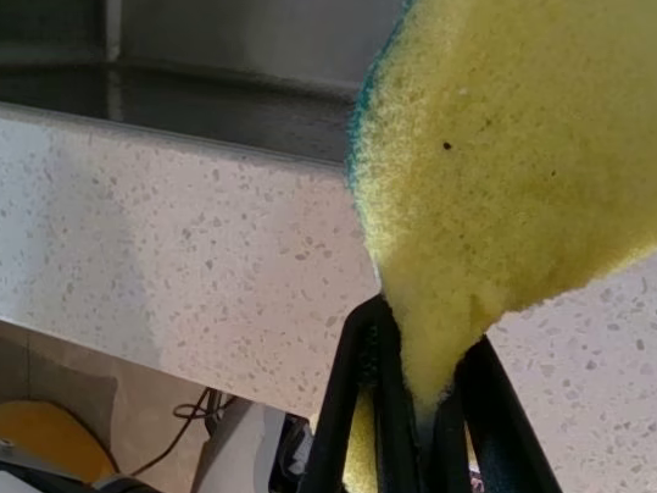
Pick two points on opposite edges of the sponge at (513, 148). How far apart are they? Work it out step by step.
True span ≈ 4.3 cm
Edge pixels: (409, 4), (604, 274)
Apparent span = √((604 − 409)² + (274 − 4)²) = 333 px
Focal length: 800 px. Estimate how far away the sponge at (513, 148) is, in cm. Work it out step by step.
Depth = focal length × true span / apparent span = 800 × 4.3 / 333 = 10.3 cm
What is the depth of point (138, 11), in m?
0.583
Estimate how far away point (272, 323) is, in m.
0.335
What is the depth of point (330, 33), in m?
0.507
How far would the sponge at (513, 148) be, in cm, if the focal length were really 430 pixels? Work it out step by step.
Depth = focal length × true span / apparent span = 430 × 4.3 / 333 = 5.6 cm
